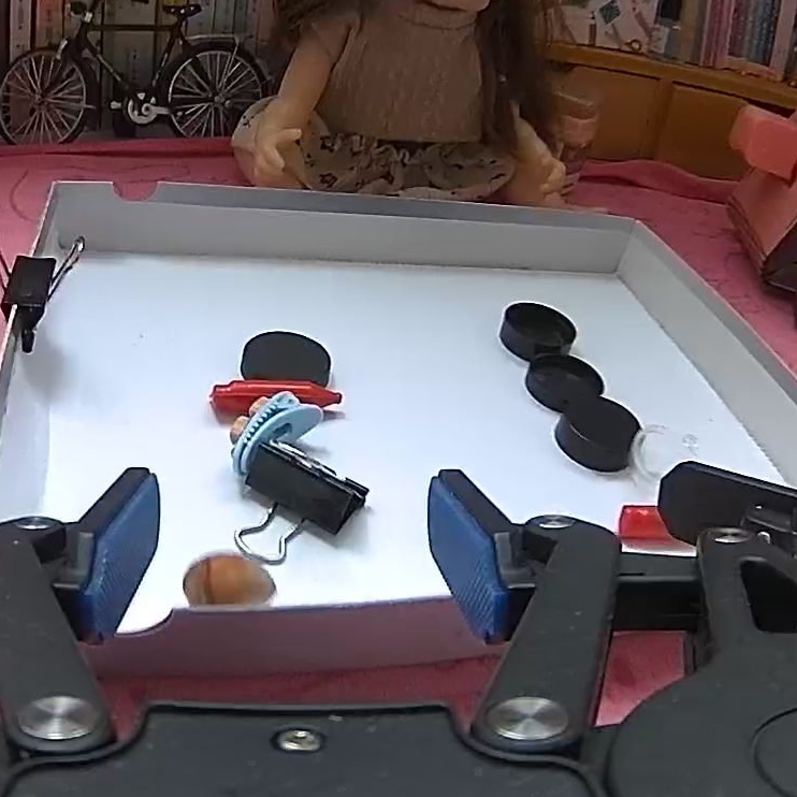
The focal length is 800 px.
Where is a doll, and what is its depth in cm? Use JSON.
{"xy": [413, 5], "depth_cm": 41.7}
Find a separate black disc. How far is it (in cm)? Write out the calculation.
Position in the image: (270, 354)
Endpoints: (242, 353), (330, 360)
Size in the image = √((330 − 242)² + (360 − 353)²) = 88 px
Actual size ≈ 3.3 cm
Depth = focal length × actual size / size in the image = 800 × 3.3 / 88 = 30.0 cm
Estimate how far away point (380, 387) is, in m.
0.308
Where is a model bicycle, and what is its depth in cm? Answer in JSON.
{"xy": [204, 88], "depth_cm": 49.5}
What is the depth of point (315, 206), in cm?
37.8
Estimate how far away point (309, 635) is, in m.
0.181
